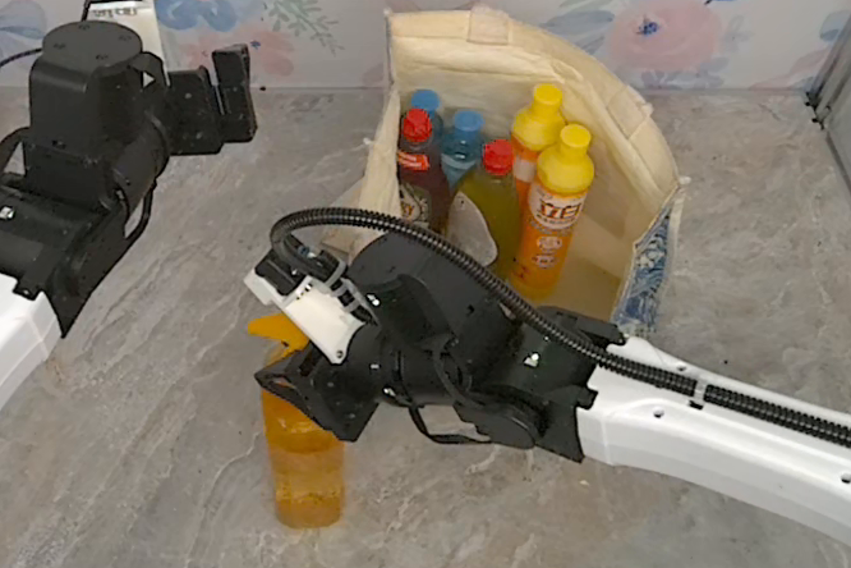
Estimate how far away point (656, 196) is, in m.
0.834
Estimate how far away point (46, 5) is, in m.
1.171
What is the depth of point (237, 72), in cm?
66.7
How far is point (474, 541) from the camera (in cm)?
88.2
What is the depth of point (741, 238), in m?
1.101
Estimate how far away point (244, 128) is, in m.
0.684
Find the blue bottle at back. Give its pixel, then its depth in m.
(459, 145), 1.007 m
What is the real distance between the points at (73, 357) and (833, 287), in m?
0.832
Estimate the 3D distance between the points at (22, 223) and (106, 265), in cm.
5.5
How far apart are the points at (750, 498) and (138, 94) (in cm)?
40.5
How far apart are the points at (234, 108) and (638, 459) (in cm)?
34.8
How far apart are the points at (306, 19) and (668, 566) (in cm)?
72.4
